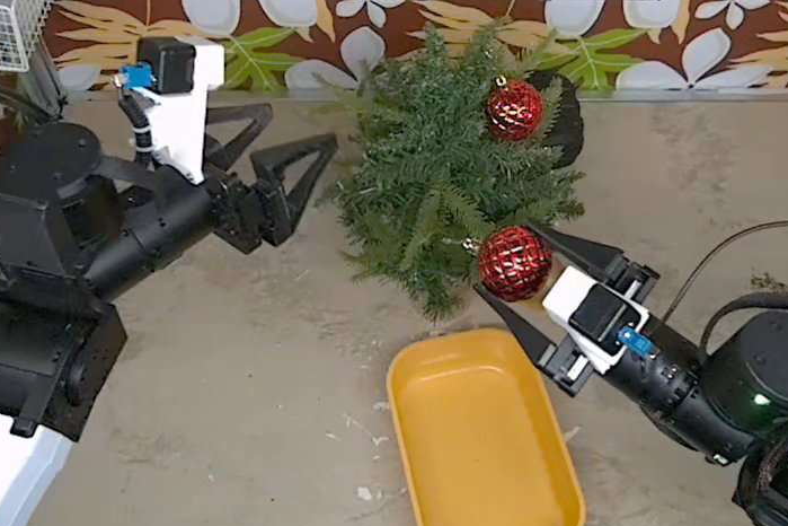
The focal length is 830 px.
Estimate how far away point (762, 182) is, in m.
1.134
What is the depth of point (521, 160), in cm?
75.3
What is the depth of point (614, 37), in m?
1.205
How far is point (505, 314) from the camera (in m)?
0.576
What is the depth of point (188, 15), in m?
1.157
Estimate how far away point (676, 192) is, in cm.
113.3
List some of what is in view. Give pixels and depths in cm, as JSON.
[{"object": "red faceted ball ornament", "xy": [514, 111], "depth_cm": 72.5}, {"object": "yellow plastic tray", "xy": [460, 404], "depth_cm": 91.6}, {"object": "black tree pot", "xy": [568, 117], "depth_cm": 113.6}, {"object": "small green christmas tree", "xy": [456, 123], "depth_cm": 75.2}]
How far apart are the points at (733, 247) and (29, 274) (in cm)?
41.0
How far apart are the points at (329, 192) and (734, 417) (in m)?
0.431
